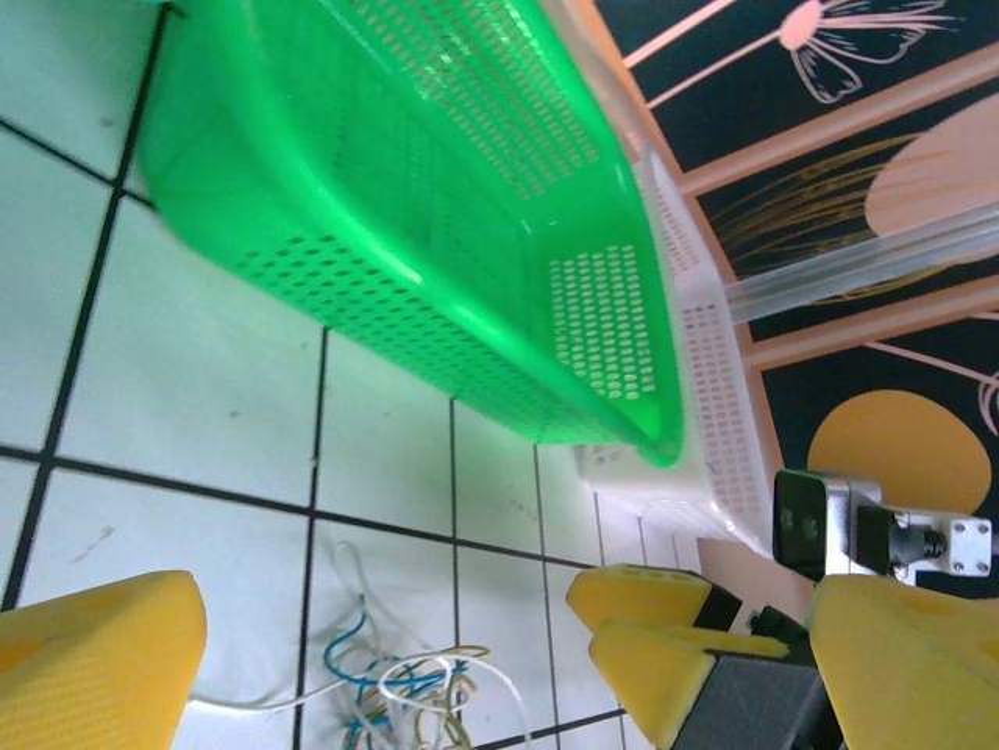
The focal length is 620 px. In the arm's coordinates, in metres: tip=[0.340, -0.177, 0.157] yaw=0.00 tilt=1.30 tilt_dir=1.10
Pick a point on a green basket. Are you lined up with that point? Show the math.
Green basket: pixel (408, 167)
Going straight down, the gripper lands at: (16, 669)
Gap right in the image ≈ 0.101 m
Gap up in the image ≈ 0.295 m
Image right, in the arm's axes = (cos(yaw), sin(yaw)) = (cos(0.00), sin(0.00)) = (1.000, 0.000)
Image up, in the arm's axes = (-sin(yaw), cos(yaw)) = (0.000, 1.000)
Move = gap right * image right + gap up * image up = 0.101 * (1.000, 0.000) + 0.295 * (0.000, 1.000) = (0.101, 0.295) m
Target = tip + move = (0.340, -0.177) + (0.101, 0.295) = (0.441, 0.118) m
Distance to move = sqrt(0.101^2 + 0.295^2) = 0.312 m
Lined up (within 0.02 m)? 0.312 >= 0.02, so no
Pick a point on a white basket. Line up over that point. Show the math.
White basket: pixel (712, 496)
Going straight down, the gripper lands at: (16, 669)
Gap right in the image ≈ 0.320 m
Gap up in the image ≈ 0.135 m
Image right, in the arm's axes = (cos(yaw), sin(yaw)) = (cos(0.00), sin(0.00)) = (1.000, 0.000)
Image up, in the arm's axes = (-sin(yaw), cos(yaw)) = (0.000, 1.000)
Move = gap right * image right + gap up * image up = 0.320 * (1.000, 0.000) + 0.135 * (0.000, 1.000) = (0.320, 0.135) m
Target = tip + move = (0.340, -0.177) + (0.320, 0.135) = (0.660, -0.042) m
Distance to move = sqrt(0.320^2 + 0.135^2) = 0.347 m
Lined up to begin with (within 0.02 m)? 0.347 >= 0.02, so no
